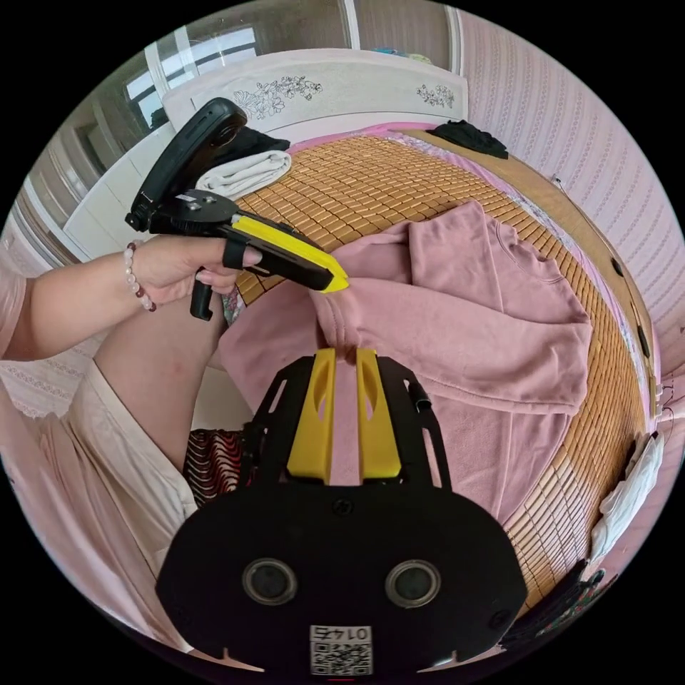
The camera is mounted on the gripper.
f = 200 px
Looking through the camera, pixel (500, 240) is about 276 mm away.
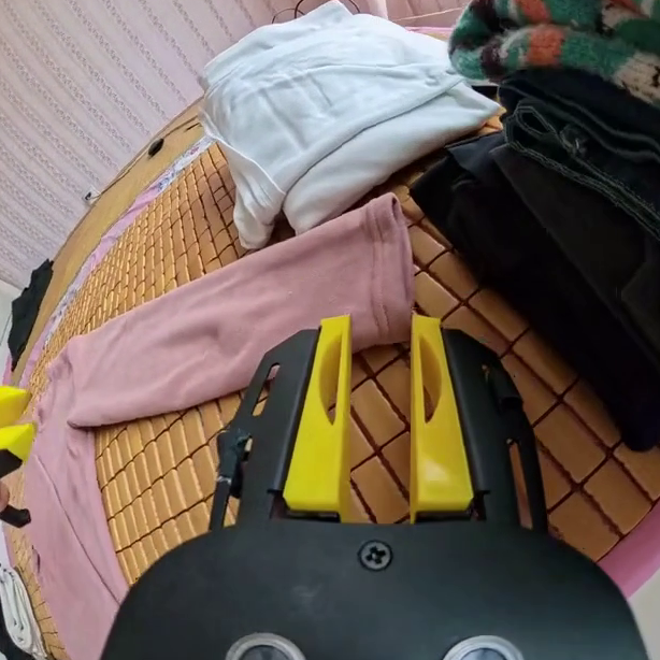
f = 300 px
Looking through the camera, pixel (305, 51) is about 269 mm away.
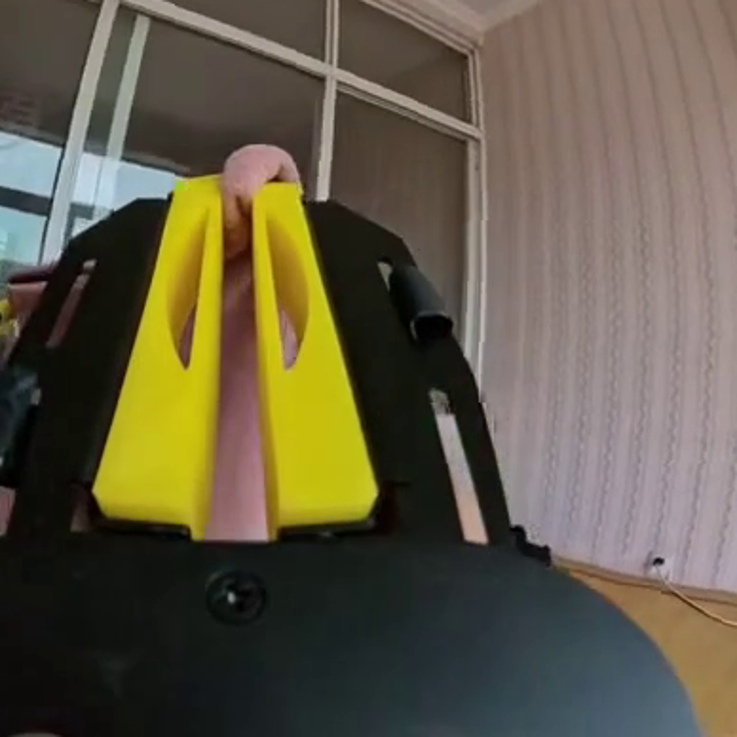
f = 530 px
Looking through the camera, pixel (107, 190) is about 1382 mm away.
